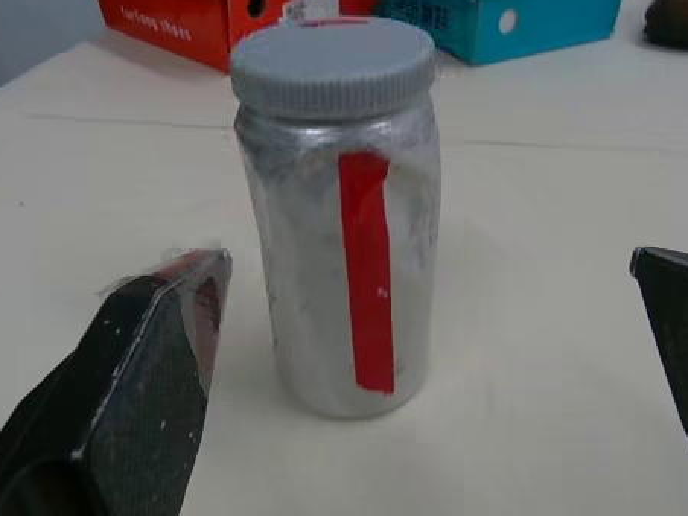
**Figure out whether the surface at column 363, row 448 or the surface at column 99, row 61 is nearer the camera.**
surface at column 363, row 448

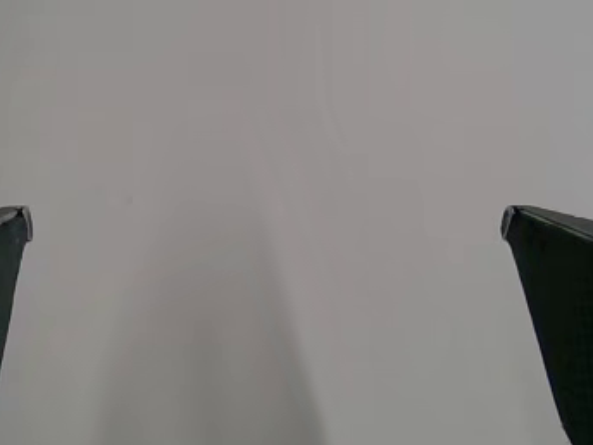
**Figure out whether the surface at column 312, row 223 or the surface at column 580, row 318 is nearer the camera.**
surface at column 580, row 318

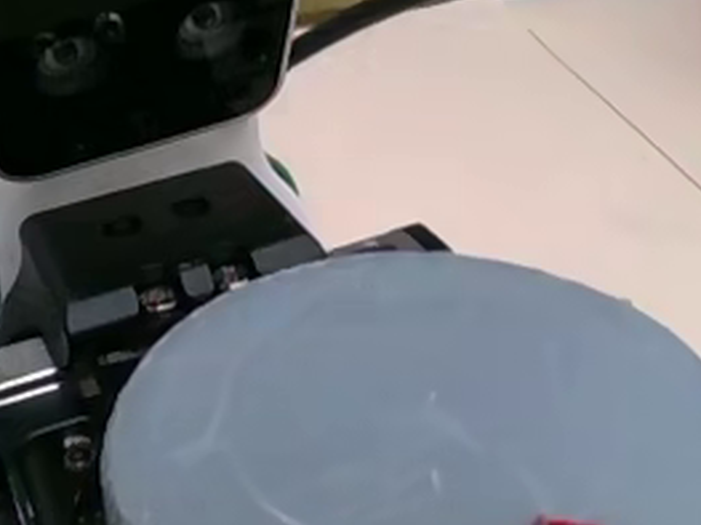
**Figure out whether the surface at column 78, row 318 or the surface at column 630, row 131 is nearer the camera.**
surface at column 78, row 318

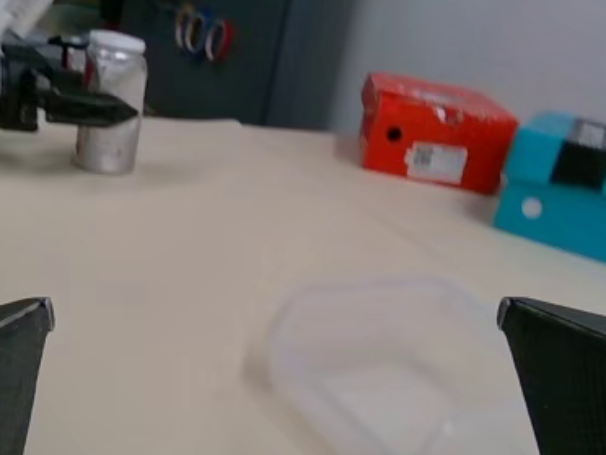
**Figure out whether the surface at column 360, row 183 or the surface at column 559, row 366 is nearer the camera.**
surface at column 559, row 366

